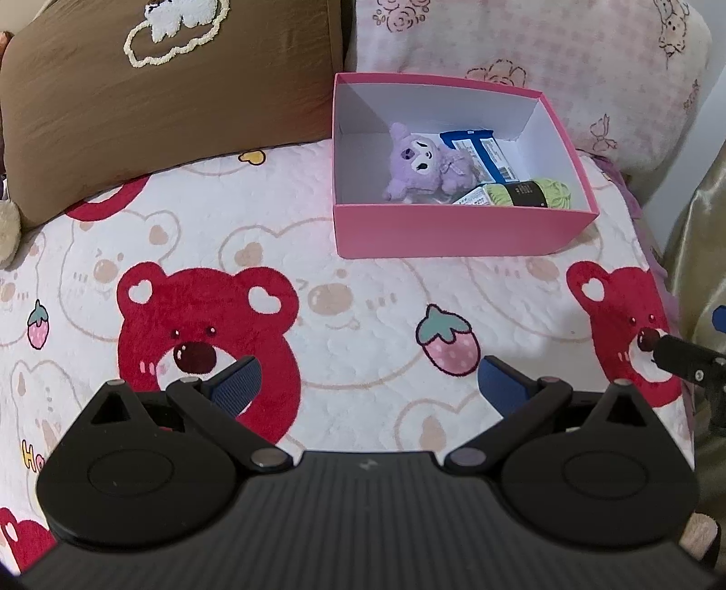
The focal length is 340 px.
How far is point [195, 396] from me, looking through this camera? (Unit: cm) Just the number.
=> 8.1
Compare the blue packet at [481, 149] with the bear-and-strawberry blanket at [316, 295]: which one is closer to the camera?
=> bear-and-strawberry blanket
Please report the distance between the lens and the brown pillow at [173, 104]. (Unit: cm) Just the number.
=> 33.3
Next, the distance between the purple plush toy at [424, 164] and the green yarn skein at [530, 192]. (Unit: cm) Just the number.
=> 12.7
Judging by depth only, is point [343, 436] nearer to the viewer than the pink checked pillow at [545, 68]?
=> yes
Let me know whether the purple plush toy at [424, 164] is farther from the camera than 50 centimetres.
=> no
